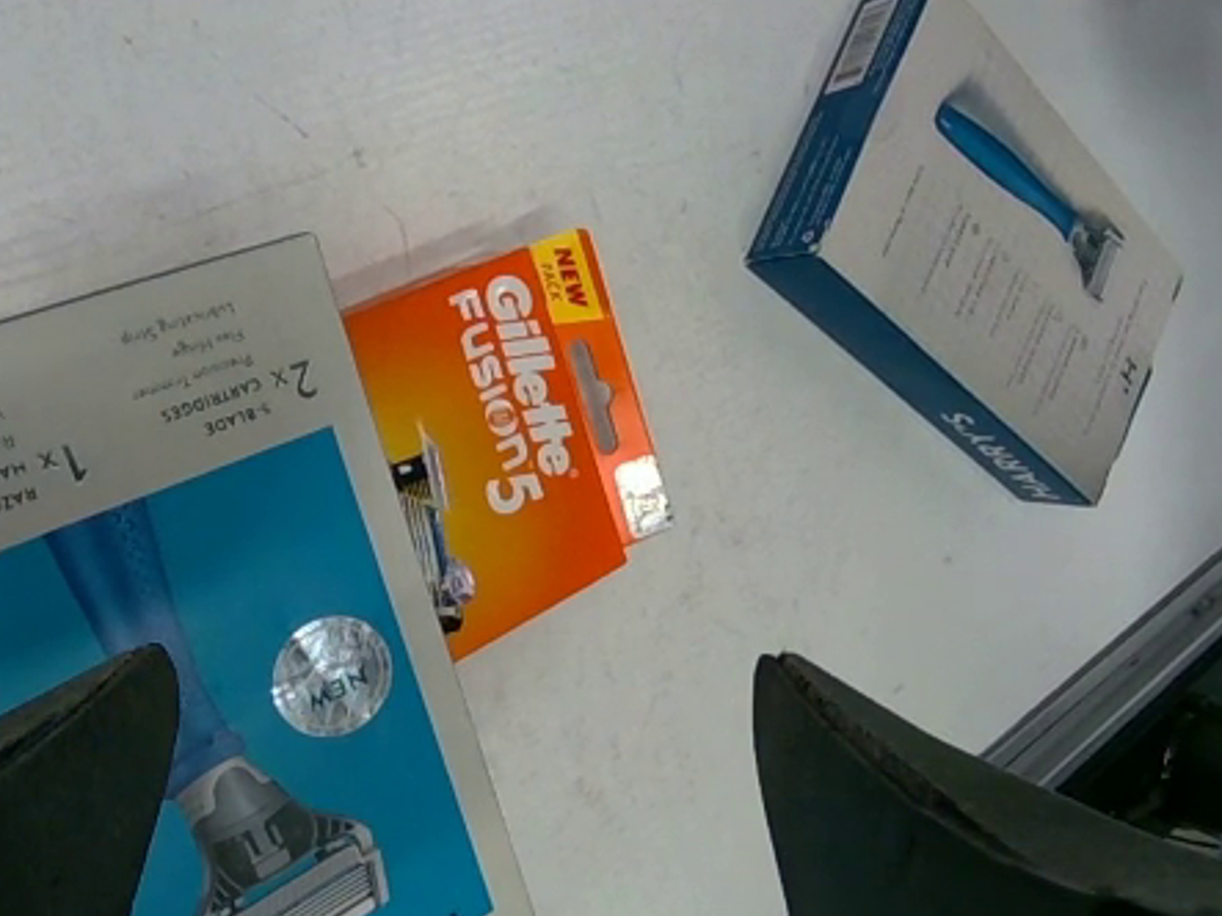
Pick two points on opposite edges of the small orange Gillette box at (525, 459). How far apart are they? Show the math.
Actual span ≈ 9.9 cm
Edge pixels: (462, 270), (570, 595)
Span in pixels = √((570 − 462)² + (595 − 270)²) = 342 px
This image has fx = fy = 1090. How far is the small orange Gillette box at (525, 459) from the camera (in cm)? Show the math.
Distance = focal length × actual span ÷ span in pixels = 1090 × 9.9 ÷ 342 = 31.6 cm
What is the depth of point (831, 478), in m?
0.407
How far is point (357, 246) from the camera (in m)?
0.301
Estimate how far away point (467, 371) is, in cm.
29.6
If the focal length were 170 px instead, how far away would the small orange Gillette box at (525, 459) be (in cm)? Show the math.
Distance = focal length × actual span ÷ span in pixels = 170 × 9.9 ÷ 342 = 4.9 cm
